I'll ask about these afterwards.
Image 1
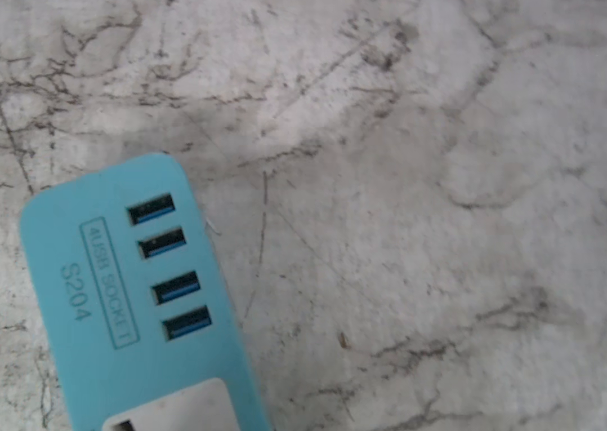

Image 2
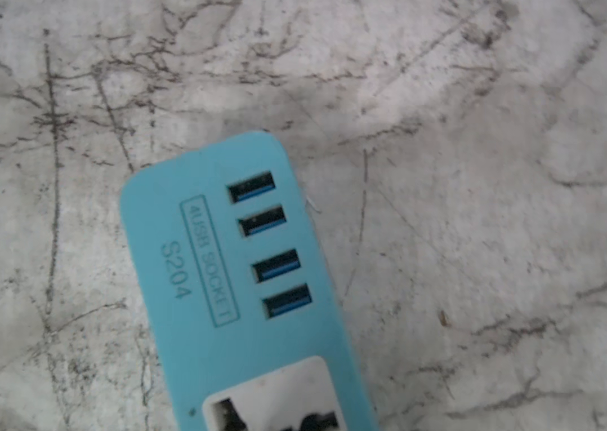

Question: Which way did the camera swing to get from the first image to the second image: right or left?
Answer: left

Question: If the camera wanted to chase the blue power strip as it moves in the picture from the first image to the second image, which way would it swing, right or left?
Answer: right

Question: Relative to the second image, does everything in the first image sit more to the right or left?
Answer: left

